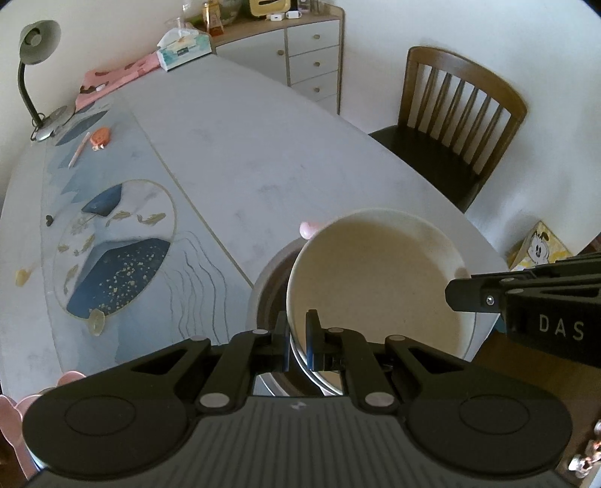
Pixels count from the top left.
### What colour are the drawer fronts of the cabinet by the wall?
White

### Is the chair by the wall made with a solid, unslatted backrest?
No, its backrest has vertical slats.

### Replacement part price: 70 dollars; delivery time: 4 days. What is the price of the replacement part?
70 dollars

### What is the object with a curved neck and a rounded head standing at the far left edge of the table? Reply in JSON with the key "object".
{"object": "desk lamp"}

### How much distance lies between the cream bowl located at (375, 277) and the counter located at (262, 157), point to point? Tell me briefly.
30.5 centimeters or so.

